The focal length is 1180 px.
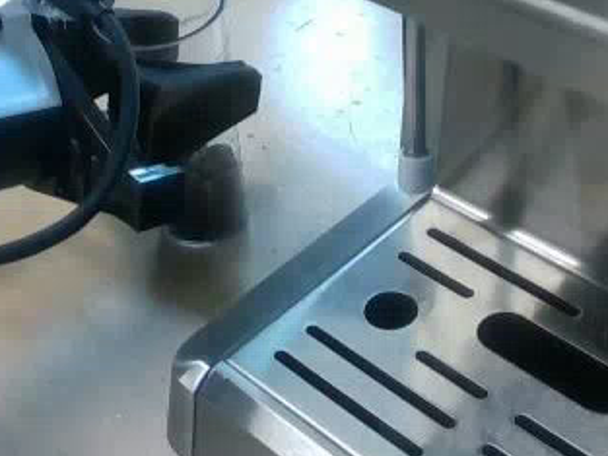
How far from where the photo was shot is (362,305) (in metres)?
0.42

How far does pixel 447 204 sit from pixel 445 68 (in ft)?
0.21

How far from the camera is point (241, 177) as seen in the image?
0.53 m

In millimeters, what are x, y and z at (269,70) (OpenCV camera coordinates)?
(-19, -82, 631)

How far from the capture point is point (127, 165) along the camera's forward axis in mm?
419

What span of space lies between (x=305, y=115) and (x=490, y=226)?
17.8 cm

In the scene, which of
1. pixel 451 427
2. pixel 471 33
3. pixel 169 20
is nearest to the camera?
pixel 471 33

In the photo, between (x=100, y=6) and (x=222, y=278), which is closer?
(x=100, y=6)

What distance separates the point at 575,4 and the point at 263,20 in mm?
469

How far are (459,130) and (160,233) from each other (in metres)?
0.17

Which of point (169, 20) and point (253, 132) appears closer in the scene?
point (169, 20)

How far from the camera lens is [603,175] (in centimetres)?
39.3

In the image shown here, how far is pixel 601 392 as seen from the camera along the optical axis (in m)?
0.39

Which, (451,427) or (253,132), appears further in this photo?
(253,132)

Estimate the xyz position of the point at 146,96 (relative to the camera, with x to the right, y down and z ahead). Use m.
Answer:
(-0.057, -0.048, 0.434)

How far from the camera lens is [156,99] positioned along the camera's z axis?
434 millimetres

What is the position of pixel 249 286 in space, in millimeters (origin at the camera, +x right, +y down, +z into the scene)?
(-24, 25, 517)

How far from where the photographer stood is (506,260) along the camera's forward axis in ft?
1.42

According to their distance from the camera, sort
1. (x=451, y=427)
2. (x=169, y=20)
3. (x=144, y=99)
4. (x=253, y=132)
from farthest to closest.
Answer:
1. (x=253, y=132)
2. (x=169, y=20)
3. (x=144, y=99)
4. (x=451, y=427)

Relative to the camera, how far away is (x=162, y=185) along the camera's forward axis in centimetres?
41.9

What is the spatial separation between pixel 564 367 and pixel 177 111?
0.551 ft

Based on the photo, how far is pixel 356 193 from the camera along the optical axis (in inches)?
21.81

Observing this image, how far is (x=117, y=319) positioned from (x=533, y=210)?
0.614 feet
